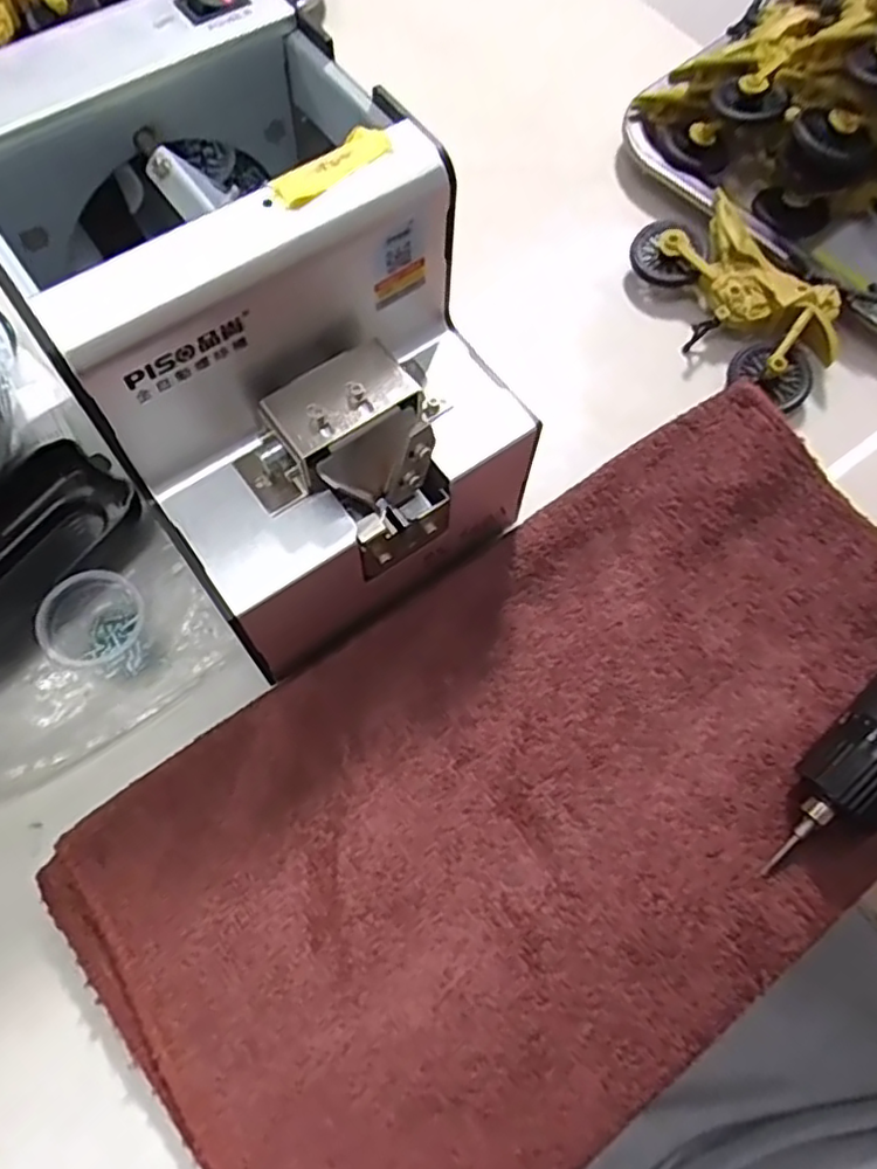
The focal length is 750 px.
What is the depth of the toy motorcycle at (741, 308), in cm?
37.5
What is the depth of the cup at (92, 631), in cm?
29.1
